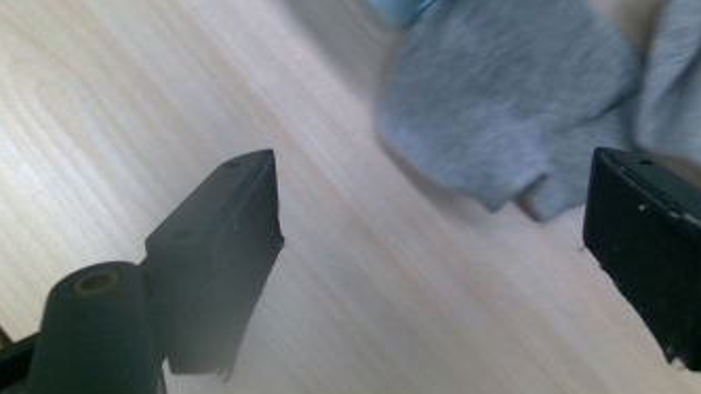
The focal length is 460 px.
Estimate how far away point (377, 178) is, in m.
0.182
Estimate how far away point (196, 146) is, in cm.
18.3
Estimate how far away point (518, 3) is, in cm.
17.5
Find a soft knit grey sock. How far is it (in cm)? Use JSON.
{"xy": [512, 81], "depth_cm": 17.3}
